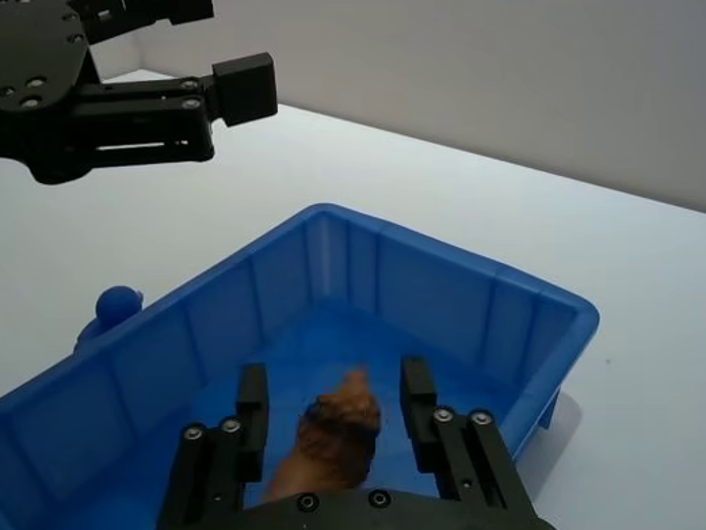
<question>How far does the camera sit from the spot at pixel column 324, row 3?</question>
<answer>Approximately 22.4 inches</answer>
<question>Between the spot at pixel column 313, row 61 and the spot at pixel column 270, row 312, which is nearer the lens?</question>
<answer>The spot at pixel column 270, row 312</answer>
<question>Estimate the camera's range to the spot at pixel column 492, row 403.</question>
<answer>Approximately 12.1 inches</answer>
<question>Can you tell how much farther the camera is from the spot at pixel column 697, row 222 than from the spot at pixel column 228, row 361?</question>
<answer>Approximately 5.0 inches</answer>
<question>Tell me the distance from the viewpoint to the spot at pixel column 645, row 285.</question>
<answer>Approximately 15.2 inches</answer>
